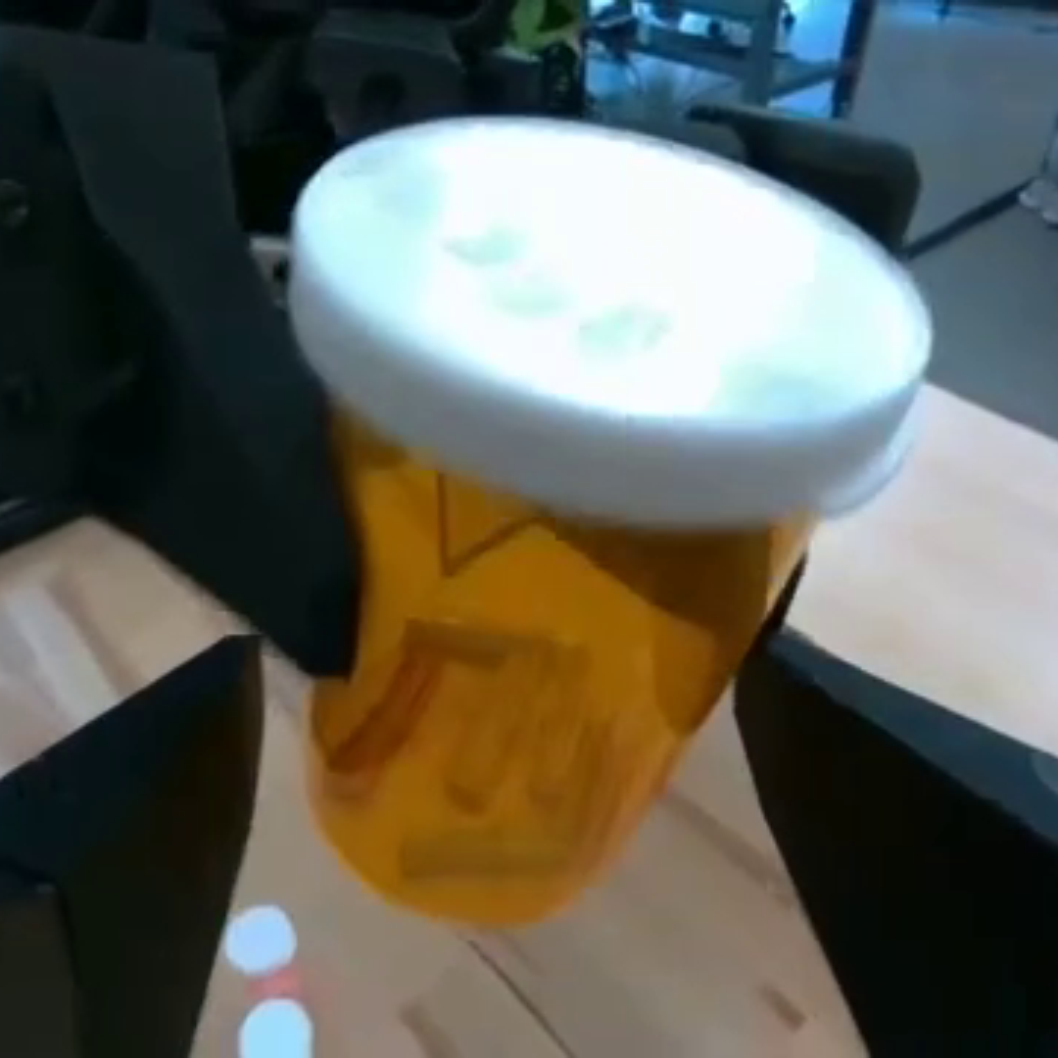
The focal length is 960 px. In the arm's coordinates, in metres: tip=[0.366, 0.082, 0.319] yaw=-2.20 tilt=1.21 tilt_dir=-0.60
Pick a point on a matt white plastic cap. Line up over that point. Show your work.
Matt white plastic cap: pixel (565, 339)
Where the gripper would land: (526, 683)
Error right in the image: about 0.002 m
Error up in the image: about -0.020 m, after correcting for the viewing angle (in raw pixels, the point is above the landing spot)
Image right, in the arm's axes = (cos(yaw), sin(yaw)) = (cos(-2.20), sin(-2.20)) = (-0.589, -0.808)
Image up, in the arm's axes = (-sin(yaw), cos(yaw)) = (0.808, -0.589)
Move = error right * image right + error up * image up = 0.002 * (-0.589, -0.808) + (-0.020) * (0.808, -0.589) = (-0.017, 0.010) m
Target = tip + move = (0.366, 0.082) + (-0.017, 0.010) = (0.349, 0.092) m
Length of the move = sqrt((-0.017)^2 + 0.010^2) = 0.01972 m
Lined up to begin with (within 0.02 m)? 0.01972 < 0.02, so yes
